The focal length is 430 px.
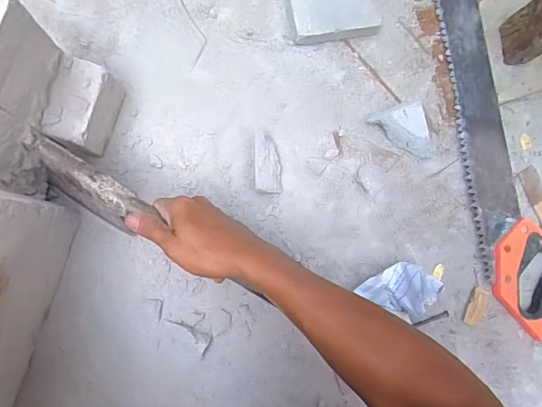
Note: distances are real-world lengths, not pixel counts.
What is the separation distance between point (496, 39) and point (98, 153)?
22.60 inches

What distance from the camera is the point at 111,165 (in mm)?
564

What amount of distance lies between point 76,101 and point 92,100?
17 mm

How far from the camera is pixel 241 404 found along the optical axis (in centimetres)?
54.5

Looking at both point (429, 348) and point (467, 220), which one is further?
point (467, 220)

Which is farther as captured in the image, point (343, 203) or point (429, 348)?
point (343, 203)

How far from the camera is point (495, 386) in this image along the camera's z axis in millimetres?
568

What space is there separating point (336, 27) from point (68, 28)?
346mm

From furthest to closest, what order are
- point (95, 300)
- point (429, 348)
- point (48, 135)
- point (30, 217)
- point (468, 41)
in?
1. point (468, 41)
2. point (95, 300)
3. point (48, 135)
4. point (30, 217)
5. point (429, 348)

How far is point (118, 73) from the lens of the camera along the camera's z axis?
1.914 feet

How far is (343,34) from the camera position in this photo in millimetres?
605

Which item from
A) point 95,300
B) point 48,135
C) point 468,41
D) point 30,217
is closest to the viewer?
point 30,217

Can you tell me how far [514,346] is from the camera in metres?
0.581

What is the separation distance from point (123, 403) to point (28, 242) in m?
0.245

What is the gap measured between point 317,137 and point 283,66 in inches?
4.13

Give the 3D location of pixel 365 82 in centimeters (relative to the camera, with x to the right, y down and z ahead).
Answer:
(13.4, -16.7, 60.9)

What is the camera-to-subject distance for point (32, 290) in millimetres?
493

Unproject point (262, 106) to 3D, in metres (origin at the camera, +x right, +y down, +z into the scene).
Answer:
(-0.009, -0.128, 0.591)

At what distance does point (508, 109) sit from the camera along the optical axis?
62.9cm

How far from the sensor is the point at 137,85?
582 millimetres

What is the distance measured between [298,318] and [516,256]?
37.8 cm

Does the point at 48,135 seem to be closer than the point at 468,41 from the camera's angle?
Yes

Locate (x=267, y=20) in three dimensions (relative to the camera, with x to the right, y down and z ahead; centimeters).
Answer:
(-0.2, -24.4, 60.3)
